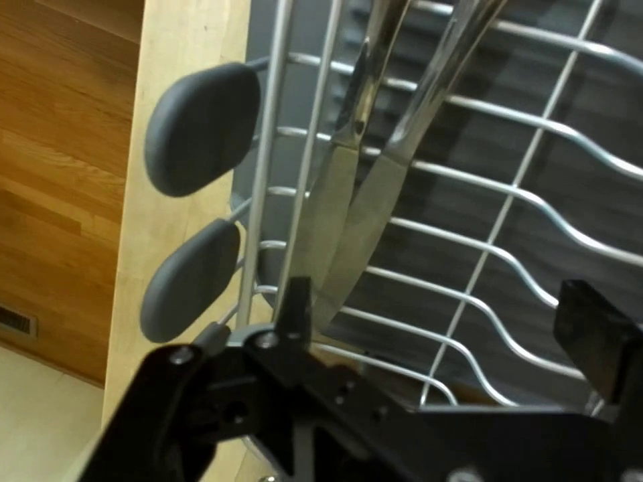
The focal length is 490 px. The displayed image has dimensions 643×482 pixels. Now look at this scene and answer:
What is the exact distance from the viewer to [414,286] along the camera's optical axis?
0.274 metres

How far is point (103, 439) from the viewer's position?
0.283ft

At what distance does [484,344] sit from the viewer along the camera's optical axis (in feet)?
0.919

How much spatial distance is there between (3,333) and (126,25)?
144.7 cm

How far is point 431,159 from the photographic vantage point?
0.782 ft

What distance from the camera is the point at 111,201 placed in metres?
1.538

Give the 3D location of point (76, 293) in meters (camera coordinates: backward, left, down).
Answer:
(-1.799, 0.874, 0.189)

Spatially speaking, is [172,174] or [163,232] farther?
[163,232]

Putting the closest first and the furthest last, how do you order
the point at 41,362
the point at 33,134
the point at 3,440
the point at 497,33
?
the point at 497,33, the point at 33,134, the point at 3,440, the point at 41,362

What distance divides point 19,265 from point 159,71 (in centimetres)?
182.2

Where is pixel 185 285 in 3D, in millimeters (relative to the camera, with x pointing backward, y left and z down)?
(-177, 48, 16)

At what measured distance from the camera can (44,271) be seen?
1782 millimetres

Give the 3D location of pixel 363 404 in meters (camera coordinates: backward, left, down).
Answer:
(-0.087, -0.008, 0.029)

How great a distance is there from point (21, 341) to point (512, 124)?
2.269 metres

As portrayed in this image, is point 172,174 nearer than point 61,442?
Yes

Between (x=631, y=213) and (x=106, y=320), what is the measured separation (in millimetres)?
1888

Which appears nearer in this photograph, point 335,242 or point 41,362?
point 335,242

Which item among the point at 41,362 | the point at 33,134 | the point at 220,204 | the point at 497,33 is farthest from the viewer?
the point at 41,362

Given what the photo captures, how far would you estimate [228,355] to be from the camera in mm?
120

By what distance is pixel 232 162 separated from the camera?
0.173 meters

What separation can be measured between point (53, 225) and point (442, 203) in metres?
1.690

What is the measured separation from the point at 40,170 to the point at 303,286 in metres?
1.653

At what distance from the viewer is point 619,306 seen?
25.2 centimetres
